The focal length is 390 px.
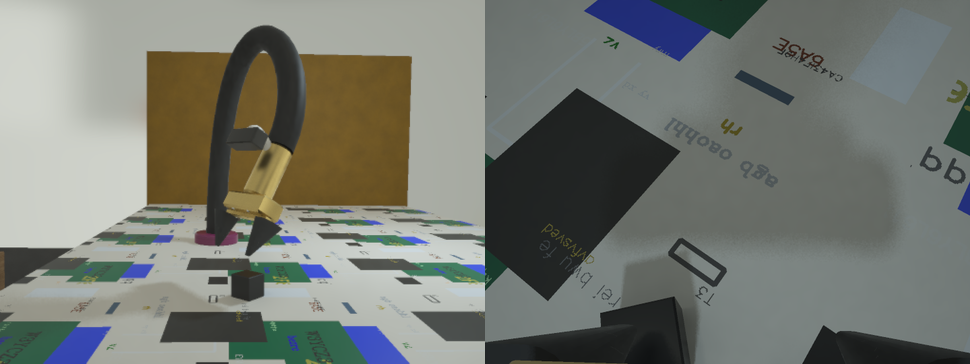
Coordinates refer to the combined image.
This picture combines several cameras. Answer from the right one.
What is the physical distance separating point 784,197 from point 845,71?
10.2cm

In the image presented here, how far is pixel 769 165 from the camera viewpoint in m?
0.22

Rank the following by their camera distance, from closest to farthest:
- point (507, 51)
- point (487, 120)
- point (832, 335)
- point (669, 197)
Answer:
point (832, 335)
point (669, 197)
point (487, 120)
point (507, 51)

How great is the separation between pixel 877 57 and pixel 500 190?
0.801 ft

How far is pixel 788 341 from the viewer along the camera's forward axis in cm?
17.4

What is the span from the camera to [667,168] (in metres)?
0.22

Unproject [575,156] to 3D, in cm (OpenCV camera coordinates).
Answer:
(-8.7, -1.5, 22.1)

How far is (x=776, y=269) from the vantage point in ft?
0.62

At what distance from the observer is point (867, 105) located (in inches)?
9.32

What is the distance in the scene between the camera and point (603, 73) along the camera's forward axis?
250 millimetres

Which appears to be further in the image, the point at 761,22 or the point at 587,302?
the point at 761,22

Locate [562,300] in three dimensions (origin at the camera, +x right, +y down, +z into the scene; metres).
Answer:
(-0.079, 0.056, 0.183)

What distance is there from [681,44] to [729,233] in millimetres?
139

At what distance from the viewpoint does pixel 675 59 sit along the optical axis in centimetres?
25.6

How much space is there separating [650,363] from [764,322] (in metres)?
0.06

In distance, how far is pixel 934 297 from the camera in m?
0.18
